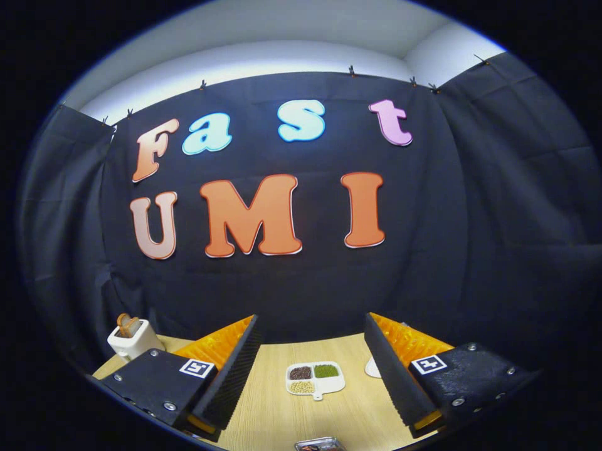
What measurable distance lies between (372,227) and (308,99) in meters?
0.655

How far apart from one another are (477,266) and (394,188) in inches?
22.60

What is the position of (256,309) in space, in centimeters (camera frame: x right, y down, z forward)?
(-17.3, 36.3, 71.2)

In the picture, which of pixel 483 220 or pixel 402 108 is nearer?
pixel 483 220

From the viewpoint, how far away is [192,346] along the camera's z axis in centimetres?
8.1

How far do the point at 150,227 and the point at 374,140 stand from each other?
99.8 cm

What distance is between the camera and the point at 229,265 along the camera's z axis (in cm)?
70.7

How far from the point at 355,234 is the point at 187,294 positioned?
0.732 meters

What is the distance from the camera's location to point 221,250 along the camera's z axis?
0.703m

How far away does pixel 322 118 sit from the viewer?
70.1cm

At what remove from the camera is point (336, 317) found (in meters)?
0.712

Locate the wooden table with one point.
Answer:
(269, 407)

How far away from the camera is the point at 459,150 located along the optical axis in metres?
0.697

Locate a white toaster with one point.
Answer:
(132, 340)

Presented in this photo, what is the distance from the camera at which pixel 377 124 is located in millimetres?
699

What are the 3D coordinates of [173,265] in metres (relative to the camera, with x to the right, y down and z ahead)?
(-0.529, 0.180, 0.716)

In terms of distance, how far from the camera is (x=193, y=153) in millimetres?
705
